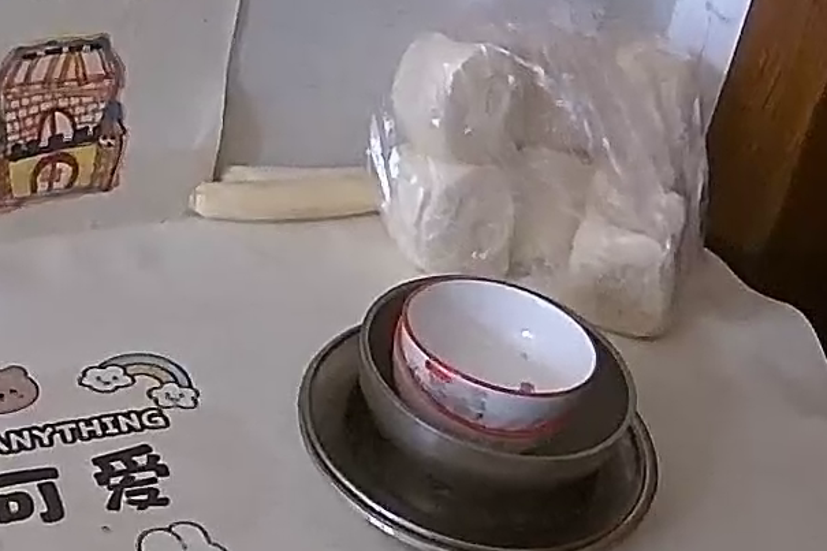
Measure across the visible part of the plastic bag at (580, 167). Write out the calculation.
Actual span ≈ 19.6 cm
Edge pixels: (384, 103), (700, 206)
Span in the image = √((700 - 384)² + (206 - 103)²) = 332 px
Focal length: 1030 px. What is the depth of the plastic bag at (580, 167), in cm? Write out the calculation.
Depth = focal length × actual span / span in the image = 1030 × 19.6 / 332 = 60.8 cm
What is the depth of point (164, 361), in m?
0.51
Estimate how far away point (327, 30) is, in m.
0.59
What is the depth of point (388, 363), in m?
0.45
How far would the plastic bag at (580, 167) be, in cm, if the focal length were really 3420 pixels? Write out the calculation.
Depth = focal length × actual span / span in the image = 3420 × 19.6 / 332 = 201.9 cm
